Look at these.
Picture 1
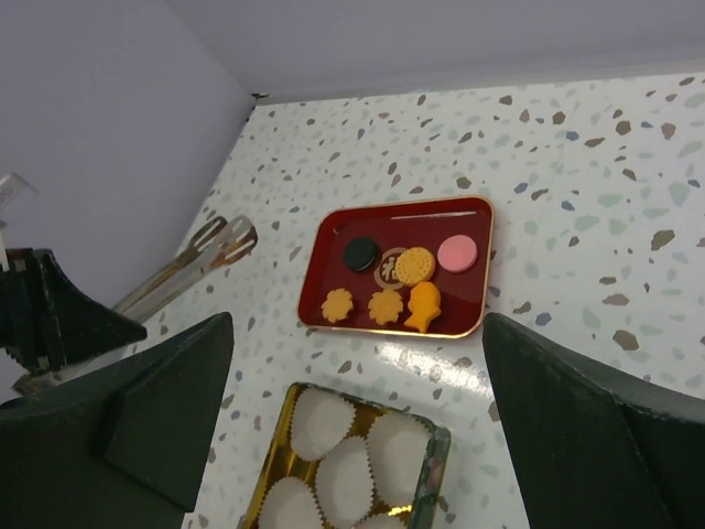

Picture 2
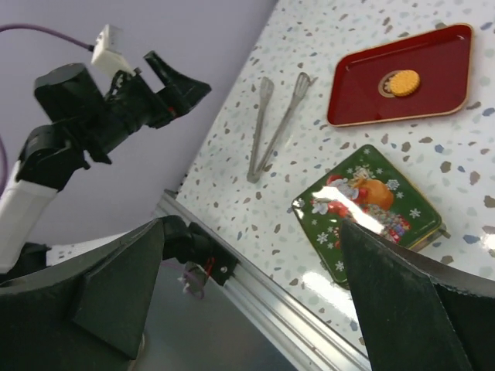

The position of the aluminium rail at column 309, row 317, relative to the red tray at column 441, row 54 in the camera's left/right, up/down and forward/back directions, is 226mm left, 450mm down and 3mm forward.
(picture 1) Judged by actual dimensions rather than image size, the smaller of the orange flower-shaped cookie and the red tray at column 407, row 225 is the orange flower-shaped cookie.
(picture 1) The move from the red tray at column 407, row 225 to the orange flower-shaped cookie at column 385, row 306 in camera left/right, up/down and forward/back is 31mm left, 97mm down and 52mm back.
